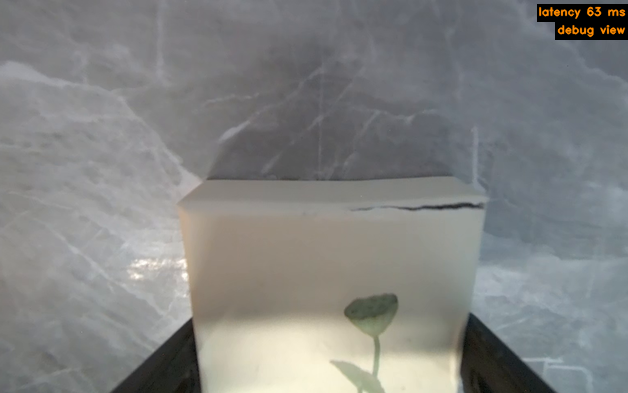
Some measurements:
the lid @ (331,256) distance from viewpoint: 8.2 cm
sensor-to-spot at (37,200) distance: 10.0 cm
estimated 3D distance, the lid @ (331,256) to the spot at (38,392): 14.3 cm
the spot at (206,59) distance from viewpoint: 8.4 cm
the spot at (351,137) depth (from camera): 9.2 cm
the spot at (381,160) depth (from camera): 9.5 cm
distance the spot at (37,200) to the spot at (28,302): 4.1 cm
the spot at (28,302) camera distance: 11.4 cm
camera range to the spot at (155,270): 11.0 cm
